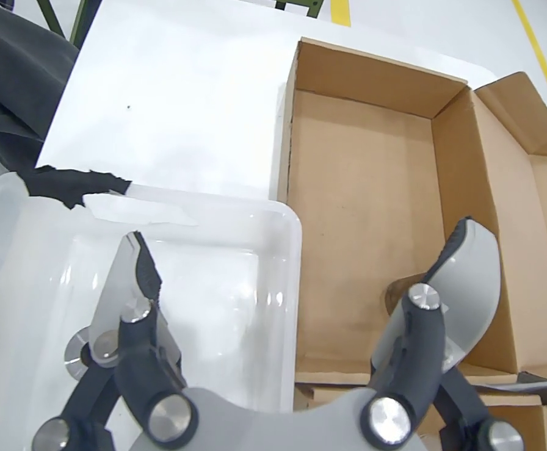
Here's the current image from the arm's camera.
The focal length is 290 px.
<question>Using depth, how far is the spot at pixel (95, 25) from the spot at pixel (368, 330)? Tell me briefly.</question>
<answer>46.0 cm or so.</answer>
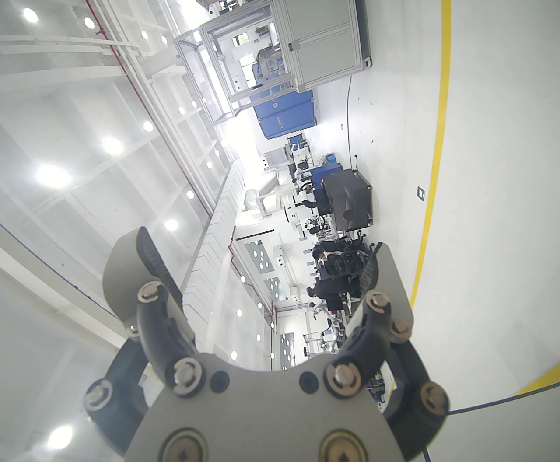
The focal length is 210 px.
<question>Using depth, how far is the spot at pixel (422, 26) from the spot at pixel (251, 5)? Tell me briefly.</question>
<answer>130.8 cm or so.</answer>
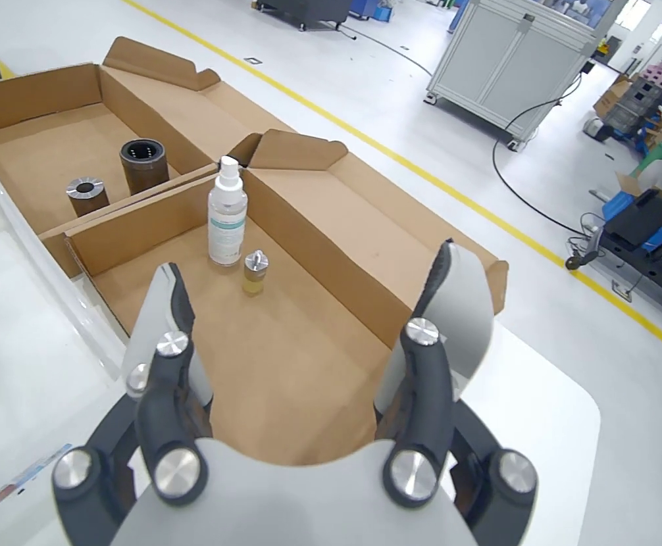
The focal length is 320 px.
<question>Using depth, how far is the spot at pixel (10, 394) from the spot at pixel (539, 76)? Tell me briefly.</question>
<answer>302.2 cm or so.</answer>
